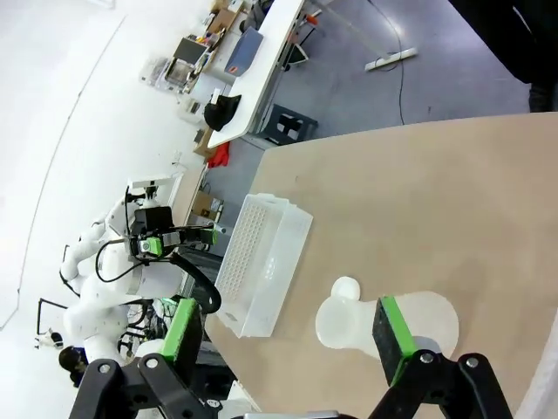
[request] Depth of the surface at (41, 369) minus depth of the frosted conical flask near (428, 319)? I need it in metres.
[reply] Around 2.335 m deeper.
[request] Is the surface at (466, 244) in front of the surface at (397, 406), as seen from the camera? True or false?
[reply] False
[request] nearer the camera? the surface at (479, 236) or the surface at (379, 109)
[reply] The surface at (479, 236) sits closer.
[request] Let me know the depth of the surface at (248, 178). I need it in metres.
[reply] Roughly 3.474 m.
